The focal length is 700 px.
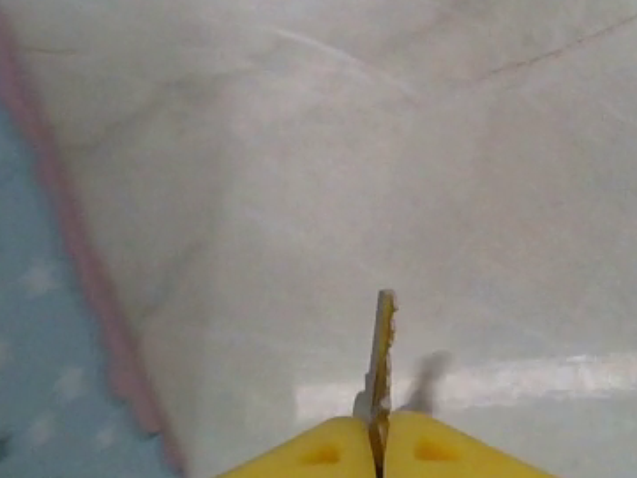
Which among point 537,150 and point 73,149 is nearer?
point 537,150

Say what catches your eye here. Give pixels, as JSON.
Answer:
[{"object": "key", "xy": [382, 351]}]

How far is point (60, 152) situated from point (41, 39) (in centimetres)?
2.2

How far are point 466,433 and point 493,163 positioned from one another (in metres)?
0.06

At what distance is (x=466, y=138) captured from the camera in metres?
0.11

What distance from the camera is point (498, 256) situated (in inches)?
4.75

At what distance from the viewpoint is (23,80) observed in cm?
13.4

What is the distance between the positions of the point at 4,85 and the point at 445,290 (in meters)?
0.09

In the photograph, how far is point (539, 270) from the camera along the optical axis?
11.9 centimetres

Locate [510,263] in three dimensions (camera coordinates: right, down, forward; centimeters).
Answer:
(3.4, 0.4, 12.0)

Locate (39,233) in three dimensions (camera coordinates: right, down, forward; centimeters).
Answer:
(-5.1, -0.1, 13.1)

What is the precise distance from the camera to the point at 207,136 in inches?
5.03

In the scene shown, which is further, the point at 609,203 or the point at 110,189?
the point at 110,189

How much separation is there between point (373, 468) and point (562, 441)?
0.223ft

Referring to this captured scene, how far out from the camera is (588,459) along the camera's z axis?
0.429ft

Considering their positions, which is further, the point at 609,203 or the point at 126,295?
the point at 126,295

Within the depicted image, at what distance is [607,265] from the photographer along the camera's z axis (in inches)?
4.55

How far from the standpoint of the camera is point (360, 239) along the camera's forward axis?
0.13 m
